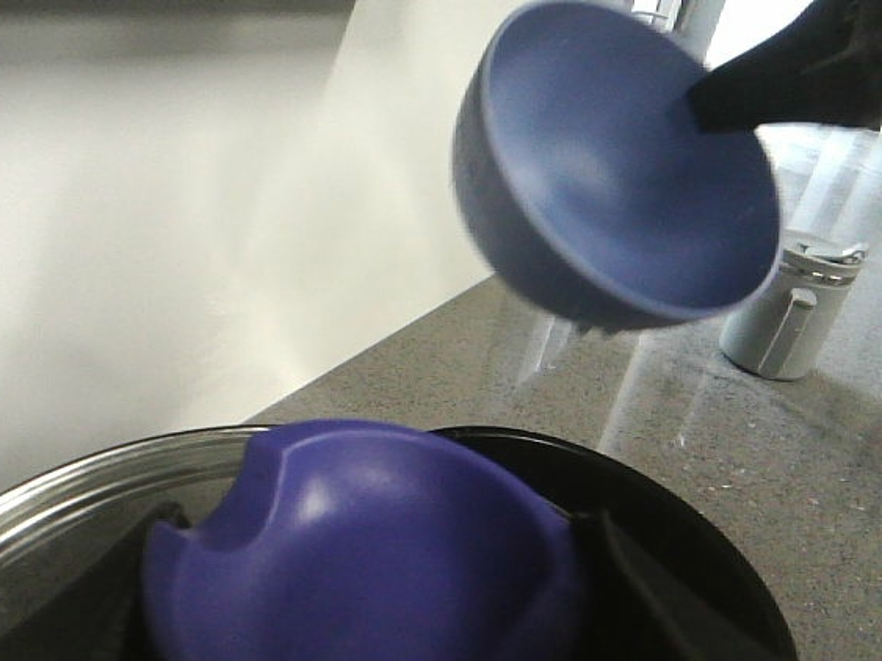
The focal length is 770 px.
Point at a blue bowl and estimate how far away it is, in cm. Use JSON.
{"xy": [625, 218], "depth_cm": 36.7}
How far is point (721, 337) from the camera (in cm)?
77.1
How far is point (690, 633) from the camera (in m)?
0.077
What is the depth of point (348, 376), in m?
0.615
